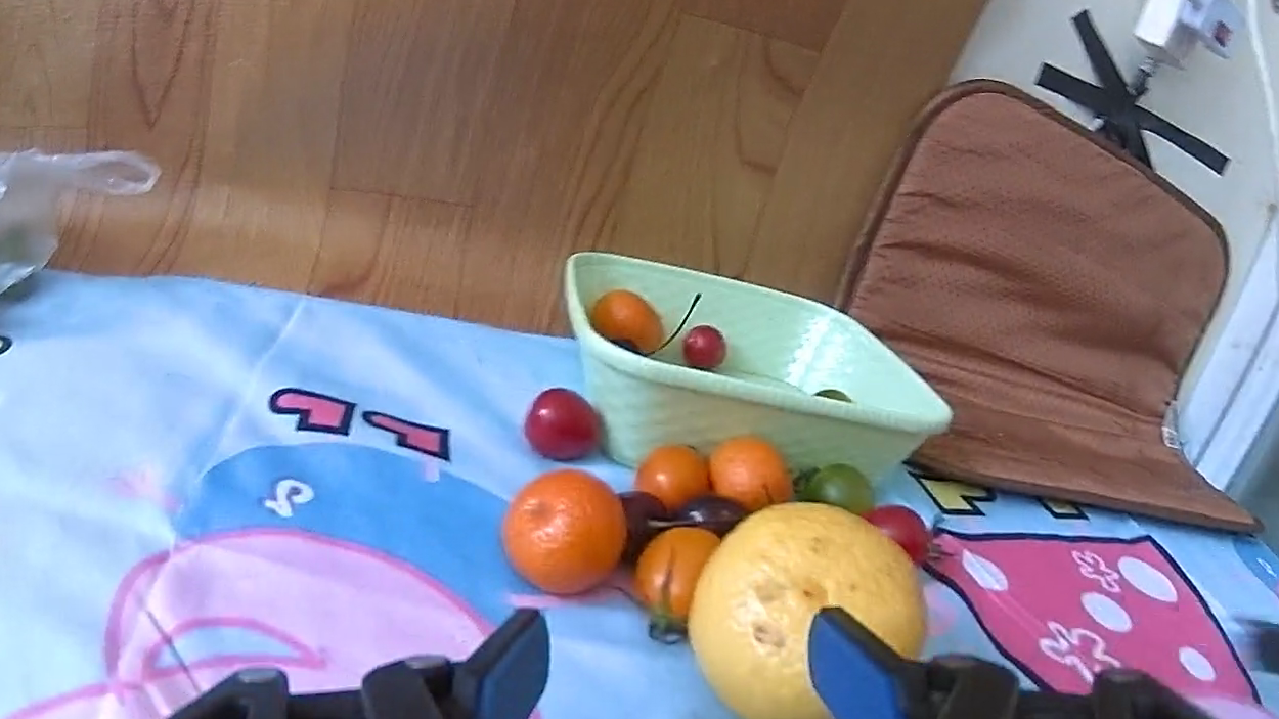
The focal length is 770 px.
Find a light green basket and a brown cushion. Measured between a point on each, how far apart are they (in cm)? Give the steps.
Light green basket: at (775, 410), depth ~ 29.7 cm
Brown cushion: at (1041, 298), depth ~ 51.7 cm
Difference across the image ~ 24.6 cm
Depth difference = 51.7 - 29.7 = 22.0 cm
Distance = sqrt(difference across the image**2 + depth difference**2) = sqrt(24.6**2 + 22.0**2) = 33.0 cm
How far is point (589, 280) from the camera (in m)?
0.409
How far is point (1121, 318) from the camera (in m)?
0.542
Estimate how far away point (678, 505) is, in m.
0.272
